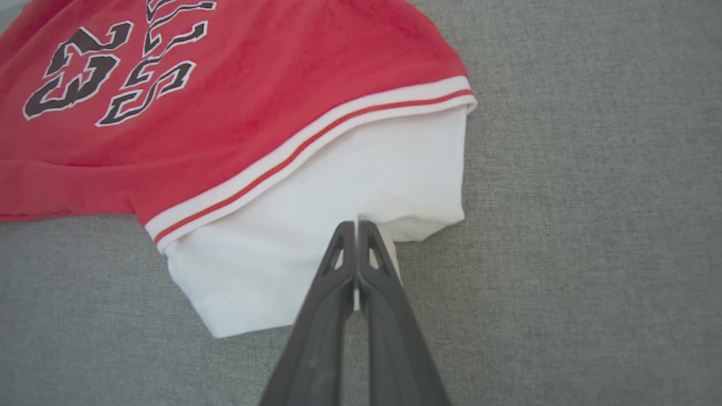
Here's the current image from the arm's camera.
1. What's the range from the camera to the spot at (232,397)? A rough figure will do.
0.13 meters from the camera.
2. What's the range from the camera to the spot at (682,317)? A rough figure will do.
0.10 meters from the camera.
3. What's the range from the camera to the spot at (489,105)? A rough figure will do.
0.14 meters from the camera.
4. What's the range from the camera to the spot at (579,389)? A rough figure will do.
0.11 meters from the camera.
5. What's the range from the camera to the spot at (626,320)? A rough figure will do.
0.11 meters from the camera.
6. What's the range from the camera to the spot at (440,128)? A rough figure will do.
0.13 meters from the camera.
